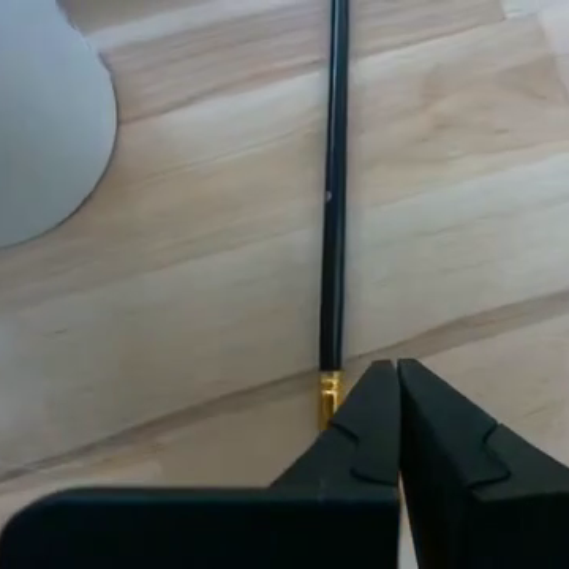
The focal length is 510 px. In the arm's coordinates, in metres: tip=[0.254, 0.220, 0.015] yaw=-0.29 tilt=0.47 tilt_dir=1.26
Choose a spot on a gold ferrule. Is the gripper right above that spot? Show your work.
Gold ferrule: at (331, 378)
Going straight down, the gripper lands at: (385, 372)
Offset right in the image ≈ -0.015 m
Offset up in the image ≈ -0.001 m
Image right, in the arm's axes = (cos(yaw), sin(yaw)) = (cos(-0.29), sin(-0.29)) = (0.958, -0.286)
Image up, in the arm's axes = (-sin(yaw), cos(yaw)) = (0.286, 0.958)
Move = offset right * image right + offset up * image up = -0.015 * (0.958, -0.286) + (-0.001) * (0.286, 0.958) = (-0.015, 0.003) m
New position = tip + move = (0.254, 0.220) + (-0.015, 0.003) = (0.239, 0.223) m
Length of the move = sqrt((-0.015)^2 + 0.003^2) = 0.015 m
Lined up (within 0.02 m)? 0.015 < 0.02, so yes
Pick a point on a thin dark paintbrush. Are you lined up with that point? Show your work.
Thin dark paintbrush: at (334, 236)
Going straight down, the gripper lands at: (385, 372)
Offset right in the image ≈ -0.014 m
Offset up in the image ≈ 0.040 m
Image right, in the arm's axes = (cos(yaw), sin(yaw)) = (cos(-0.29), sin(-0.29)) = (0.958, -0.286)
Image up, in the arm's axes = (-sin(yaw), cos(yaw)) = (0.286, 0.958)
Move = offset right * image right + offset up * image up = -0.014 * (0.958, -0.286) + 0.040 * (0.286, 0.958) = (-0.002, 0.042) m
New position = tip + move = (0.254, 0.220) + (-0.002, 0.042) = (0.252, 0.262) m
Length of the move = sqrt((-0.002)^2 + 0.042^2) = 0.042 m
Lined up (within 0.02 m)? 0.042 >= 0.02, so no
